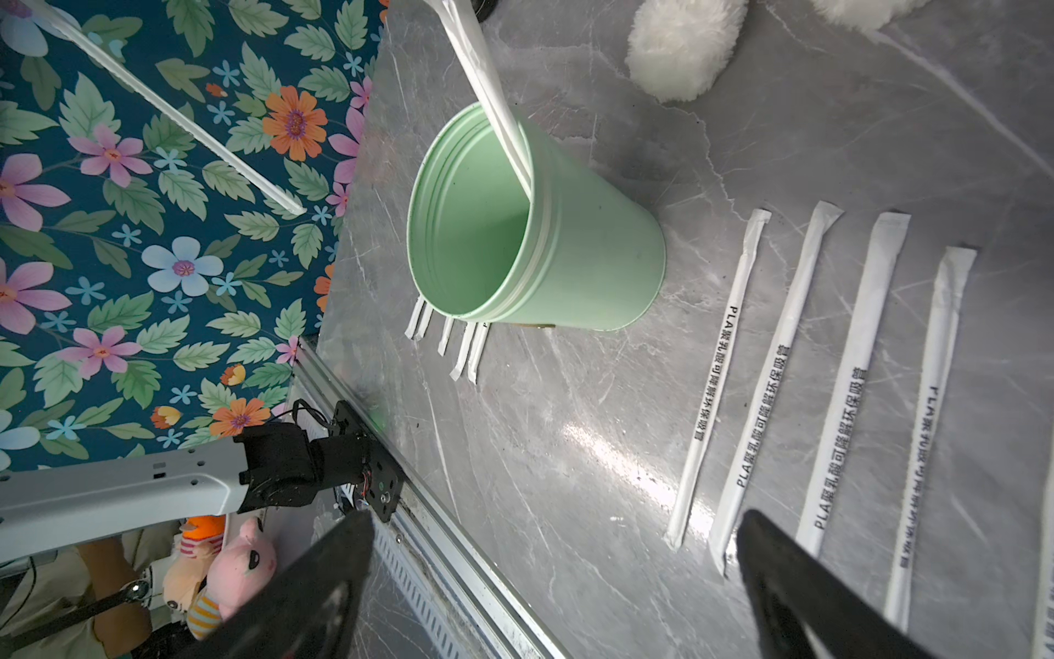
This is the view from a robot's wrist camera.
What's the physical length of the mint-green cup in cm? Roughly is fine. Approximately 18 cm
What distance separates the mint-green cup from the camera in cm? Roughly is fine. Approximately 18 cm
